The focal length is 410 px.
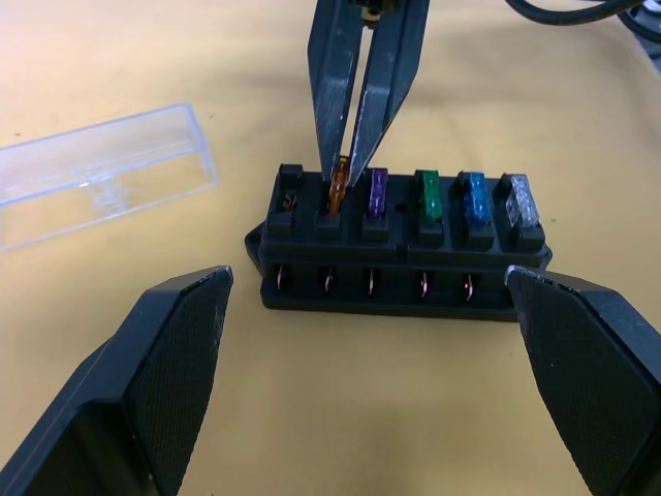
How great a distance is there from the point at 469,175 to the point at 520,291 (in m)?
0.062

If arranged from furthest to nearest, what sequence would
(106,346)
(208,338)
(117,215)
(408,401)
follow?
1. (117,215)
2. (408,401)
3. (208,338)
4. (106,346)

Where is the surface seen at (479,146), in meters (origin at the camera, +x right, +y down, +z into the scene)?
(0.075, -0.051, 0.204)

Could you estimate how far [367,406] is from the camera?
12.8 centimetres

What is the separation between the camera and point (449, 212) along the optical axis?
5.78 inches

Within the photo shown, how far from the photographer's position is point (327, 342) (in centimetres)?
14.4

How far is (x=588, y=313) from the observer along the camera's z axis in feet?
0.235

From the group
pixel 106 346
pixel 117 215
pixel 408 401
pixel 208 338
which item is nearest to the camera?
pixel 106 346

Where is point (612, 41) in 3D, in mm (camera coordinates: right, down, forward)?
(186, -136, 265)

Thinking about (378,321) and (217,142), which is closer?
(378,321)

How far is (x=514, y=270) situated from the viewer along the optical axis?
0.101m

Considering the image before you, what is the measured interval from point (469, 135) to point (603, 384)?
0.541ft

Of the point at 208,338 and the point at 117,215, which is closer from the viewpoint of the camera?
the point at 208,338

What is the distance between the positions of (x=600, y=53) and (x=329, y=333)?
259 millimetres

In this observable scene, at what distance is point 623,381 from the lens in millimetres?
63

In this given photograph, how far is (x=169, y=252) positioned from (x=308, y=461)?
3.90 inches

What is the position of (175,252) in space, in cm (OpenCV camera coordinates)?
(-6.4, 0.2, 16.8)

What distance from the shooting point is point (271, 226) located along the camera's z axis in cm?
13.7

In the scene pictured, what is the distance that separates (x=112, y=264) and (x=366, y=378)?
11.1cm

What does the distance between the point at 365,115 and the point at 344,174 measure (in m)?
0.021

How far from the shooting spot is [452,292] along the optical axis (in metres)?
0.149

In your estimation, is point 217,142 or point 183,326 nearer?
point 183,326

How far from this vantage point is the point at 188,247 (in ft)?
0.557
